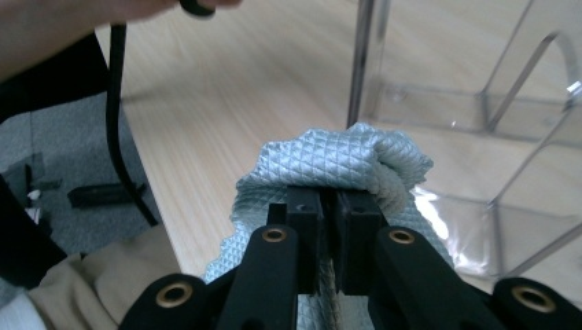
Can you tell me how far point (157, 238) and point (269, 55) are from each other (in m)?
0.21

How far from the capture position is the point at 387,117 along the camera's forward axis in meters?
0.22

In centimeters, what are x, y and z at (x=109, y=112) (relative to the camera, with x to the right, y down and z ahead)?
(-16.5, -4.9, 27.1)

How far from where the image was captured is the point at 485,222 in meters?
0.17

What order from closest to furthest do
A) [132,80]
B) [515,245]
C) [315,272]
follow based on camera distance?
1. [315,272]
2. [515,245]
3. [132,80]

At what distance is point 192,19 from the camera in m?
0.34

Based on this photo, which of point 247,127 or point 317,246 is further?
point 247,127

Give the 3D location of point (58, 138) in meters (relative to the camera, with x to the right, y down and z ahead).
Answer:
(-0.970, -0.117, 1.238)

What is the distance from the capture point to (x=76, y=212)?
100.3 cm

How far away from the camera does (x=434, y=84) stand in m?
0.24

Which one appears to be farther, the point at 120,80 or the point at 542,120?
the point at 120,80

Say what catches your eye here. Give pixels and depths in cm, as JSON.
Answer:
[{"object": "cloth", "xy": [343, 161], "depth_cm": 8.6}]

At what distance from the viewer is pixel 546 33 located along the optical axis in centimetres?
25.9

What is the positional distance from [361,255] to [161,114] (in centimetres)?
23.0

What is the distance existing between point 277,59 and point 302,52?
0.03 meters

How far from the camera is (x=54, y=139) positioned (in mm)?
1237

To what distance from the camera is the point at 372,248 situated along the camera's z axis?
7.3 cm

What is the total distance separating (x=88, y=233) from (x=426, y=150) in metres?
1.08
